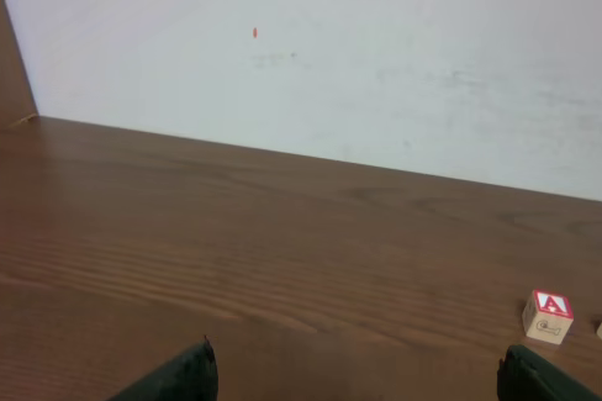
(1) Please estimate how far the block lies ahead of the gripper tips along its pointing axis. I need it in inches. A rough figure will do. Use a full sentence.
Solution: In the gripper's forward direction, the gap from the tips to the block measures 7 in.
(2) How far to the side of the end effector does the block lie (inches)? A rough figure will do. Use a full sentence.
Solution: Lining my fingers up with the block takes a sideways move of 6 in right.
